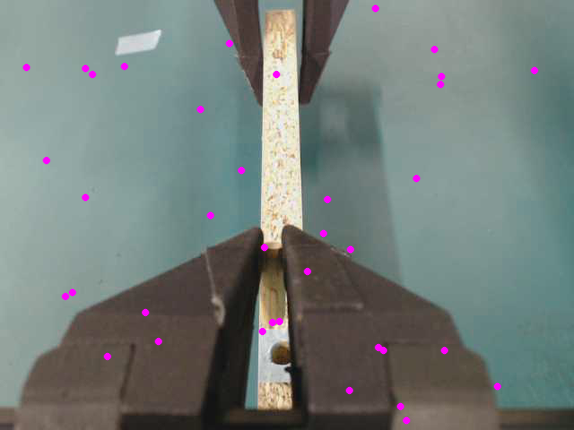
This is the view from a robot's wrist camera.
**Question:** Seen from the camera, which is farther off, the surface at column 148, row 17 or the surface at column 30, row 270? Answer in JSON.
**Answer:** {"answer": "surface at column 148, row 17"}

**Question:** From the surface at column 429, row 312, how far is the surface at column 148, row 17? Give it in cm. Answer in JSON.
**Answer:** {"answer_cm": 36.8}

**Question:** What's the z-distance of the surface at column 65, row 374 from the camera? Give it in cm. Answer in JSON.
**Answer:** {"answer_cm": 7.9}

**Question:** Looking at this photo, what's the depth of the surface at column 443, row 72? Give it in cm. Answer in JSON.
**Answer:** {"answer_cm": 34.9}

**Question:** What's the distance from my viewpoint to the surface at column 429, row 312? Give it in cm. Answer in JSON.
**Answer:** {"answer_cm": 9.0}

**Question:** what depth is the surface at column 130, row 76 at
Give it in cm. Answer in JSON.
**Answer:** {"answer_cm": 36.2}

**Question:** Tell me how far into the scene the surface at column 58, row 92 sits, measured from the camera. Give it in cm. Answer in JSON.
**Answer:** {"answer_cm": 35.6}

